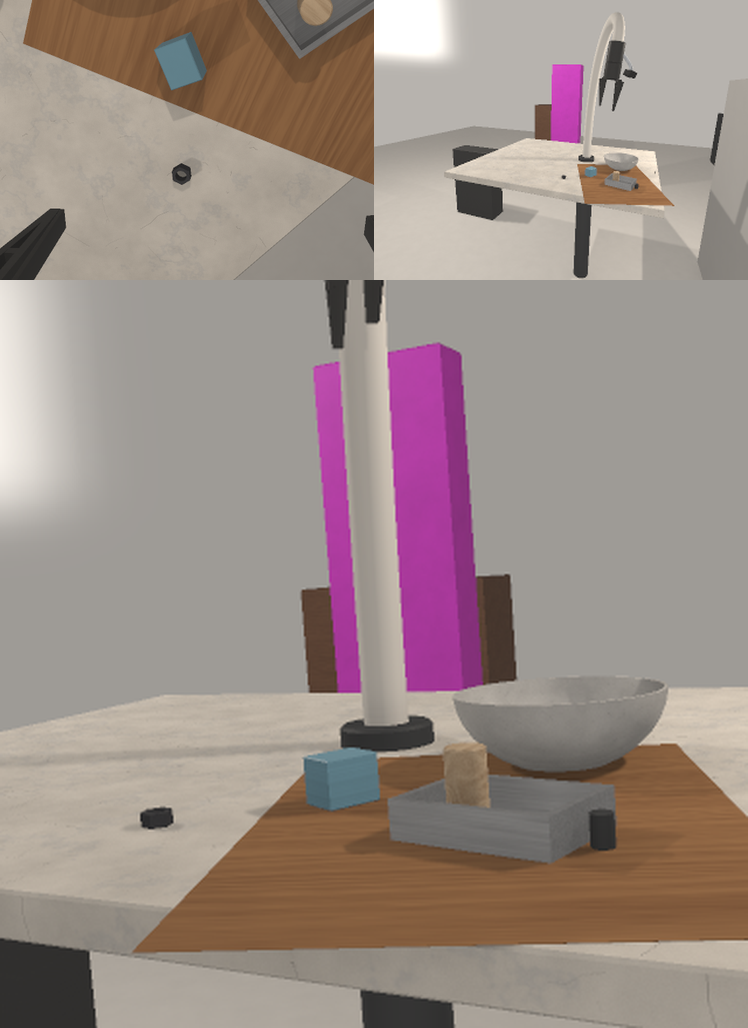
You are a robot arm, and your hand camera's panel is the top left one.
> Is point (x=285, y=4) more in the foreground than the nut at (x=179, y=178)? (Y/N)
Y
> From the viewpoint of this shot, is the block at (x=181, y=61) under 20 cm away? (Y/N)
N
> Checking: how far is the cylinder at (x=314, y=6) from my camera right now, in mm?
About 359 mm from the camera.
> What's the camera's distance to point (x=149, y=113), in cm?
Estimated at 48.2 cm.
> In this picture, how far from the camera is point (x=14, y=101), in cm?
It's about 50.4 cm away.
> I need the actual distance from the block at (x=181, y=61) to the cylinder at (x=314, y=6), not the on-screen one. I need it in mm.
Roughly 129 mm in a straight line.
